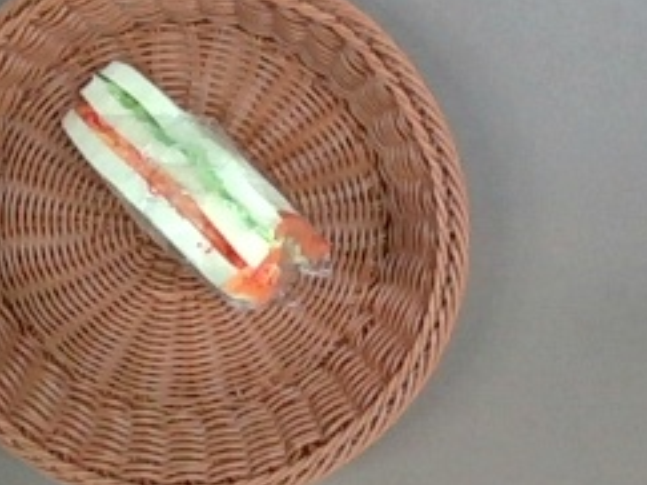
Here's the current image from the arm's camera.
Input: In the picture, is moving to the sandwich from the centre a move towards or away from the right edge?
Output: Away from.
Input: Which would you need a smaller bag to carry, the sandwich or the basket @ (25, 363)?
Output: The sandwich.
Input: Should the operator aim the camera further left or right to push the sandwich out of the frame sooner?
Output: Right.
